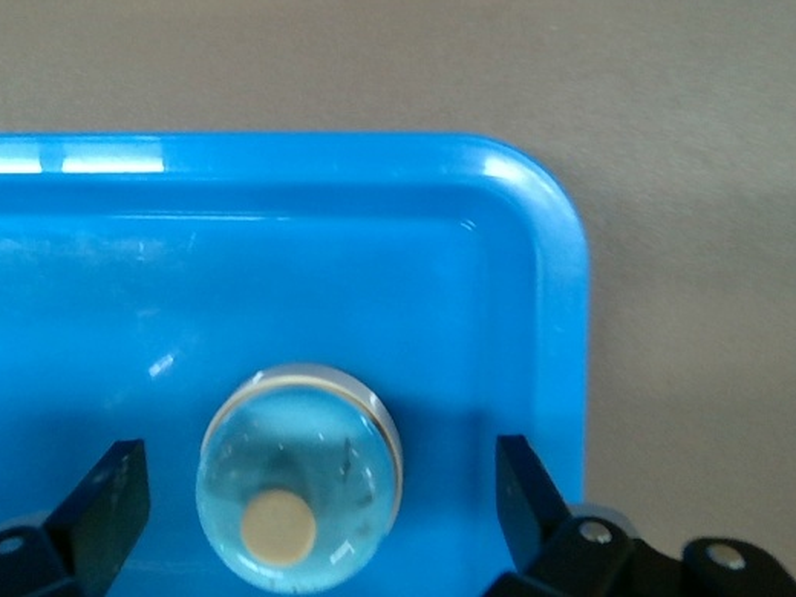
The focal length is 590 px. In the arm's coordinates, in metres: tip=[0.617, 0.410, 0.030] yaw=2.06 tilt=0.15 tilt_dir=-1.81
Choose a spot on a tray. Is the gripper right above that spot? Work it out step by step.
Tray: pixel (75, 291)
Going straight down, the gripper lands at: (321, 447)
Offset right in the image: about -0.089 m
Offset up in the image: about 0.041 m
Image right, in the arm's axes = (cos(yaw), sin(yaw)) = (cos(2.06), sin(2.06)) = (-0.470, 0.883)
Image up, in the arm's axes = (-sin(yaw), cos(yaw)) = (-0.883, -0.470)
Move = offset right * image right + offset up * image up = -0.089 * (-0.470, 0.883) + 0.041 * (-0.883, -0.470) = (0.006, -0.098) m
New position = tip + move = (0.617, 0.410) + (0.006, -0.098) = (0.623, 0.312) m
Length of the move = sqrt(0.006^2 + (-0.098)^2) = 0.098 m
Lined up (within 0.02 m)? 0.098 >= 0.02, so no
